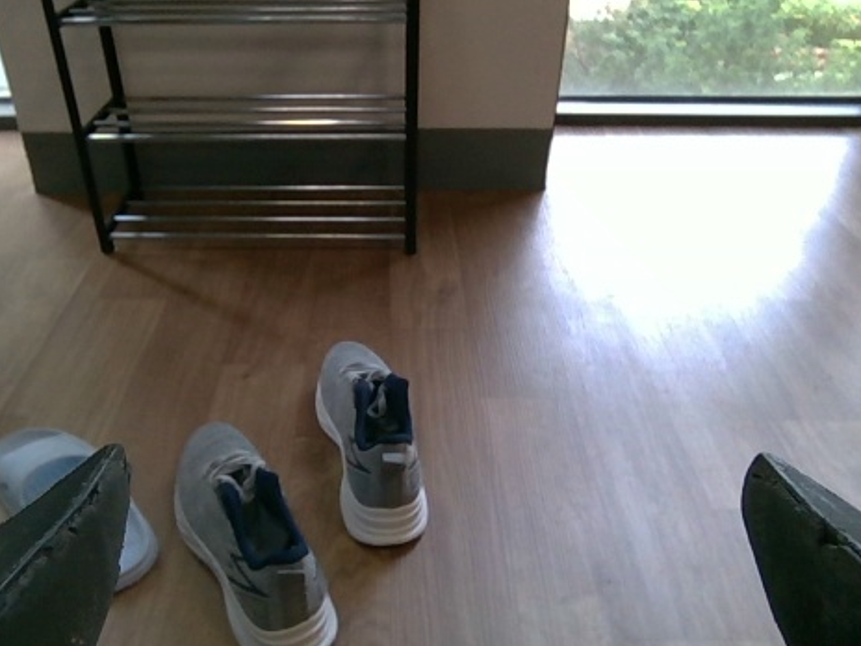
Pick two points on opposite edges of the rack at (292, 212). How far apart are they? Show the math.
Actual span ≈ 54.0 cm
Opposite edges: (52, 52), (418, 52)
Span in the image = 418 - 52 = 366 px
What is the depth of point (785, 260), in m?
1.205
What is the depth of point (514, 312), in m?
1.067
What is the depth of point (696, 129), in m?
1.719
